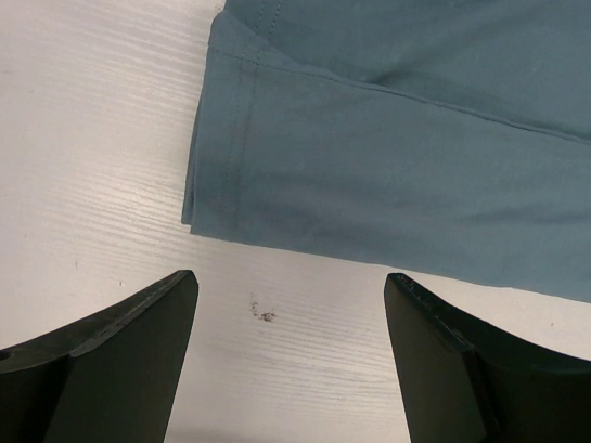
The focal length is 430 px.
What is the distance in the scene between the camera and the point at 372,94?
0.692ft

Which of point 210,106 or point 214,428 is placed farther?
point 214,428

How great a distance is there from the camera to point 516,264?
258 millimetres

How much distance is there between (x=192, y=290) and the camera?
0.491ft

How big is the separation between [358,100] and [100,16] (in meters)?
0.122

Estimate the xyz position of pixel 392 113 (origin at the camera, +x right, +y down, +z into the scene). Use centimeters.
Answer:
(4.9, -5.5, 21.6)

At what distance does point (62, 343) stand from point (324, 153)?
16.0 cm

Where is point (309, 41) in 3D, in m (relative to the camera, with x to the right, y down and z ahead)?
(0.007, -0.084, 0.199)

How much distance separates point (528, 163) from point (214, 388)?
0.762 feet

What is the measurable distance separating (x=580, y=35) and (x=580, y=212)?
100 millimetres

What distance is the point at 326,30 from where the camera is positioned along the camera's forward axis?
0.198m

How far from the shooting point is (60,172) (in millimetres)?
208

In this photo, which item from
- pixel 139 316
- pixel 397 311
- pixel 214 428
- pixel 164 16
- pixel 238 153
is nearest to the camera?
pixel 139 316

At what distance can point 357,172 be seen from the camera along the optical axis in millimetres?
225

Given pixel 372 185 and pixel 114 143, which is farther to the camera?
pixel 372 185

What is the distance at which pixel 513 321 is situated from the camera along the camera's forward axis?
0.277 meters

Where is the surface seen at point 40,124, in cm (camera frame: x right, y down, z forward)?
(-11.8, -4.5, 19.9)

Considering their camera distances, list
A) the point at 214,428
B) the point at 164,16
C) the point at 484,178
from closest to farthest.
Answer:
the point at 164,16 < the point at 484,178 < the point at 214,428

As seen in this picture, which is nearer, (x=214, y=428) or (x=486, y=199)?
(x=486, y=199)

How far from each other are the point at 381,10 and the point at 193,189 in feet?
0.409

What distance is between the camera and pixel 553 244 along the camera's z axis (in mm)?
254

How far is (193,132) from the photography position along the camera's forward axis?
208mm

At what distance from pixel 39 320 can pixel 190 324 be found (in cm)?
14.0
